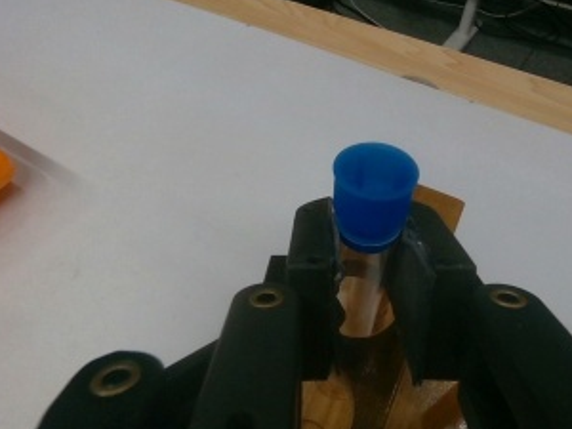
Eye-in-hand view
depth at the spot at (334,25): 40.2 cm
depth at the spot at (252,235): 22.4 cm
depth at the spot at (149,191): 24.6 cm
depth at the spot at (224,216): 23.2 cm
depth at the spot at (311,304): 7.5 cm
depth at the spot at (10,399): 17.8 cm
